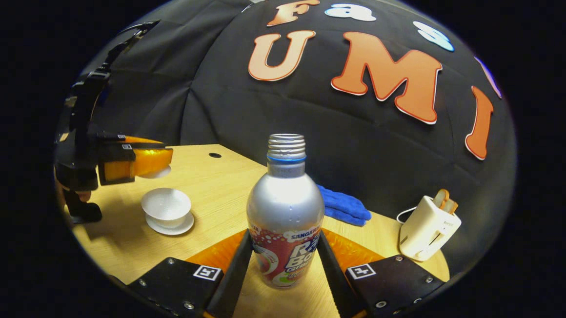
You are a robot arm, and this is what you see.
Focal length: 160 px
| bottle position in the image | column 284, row 212 |
| distance from camera to point column 287, row 144 (m) | 0.10 |
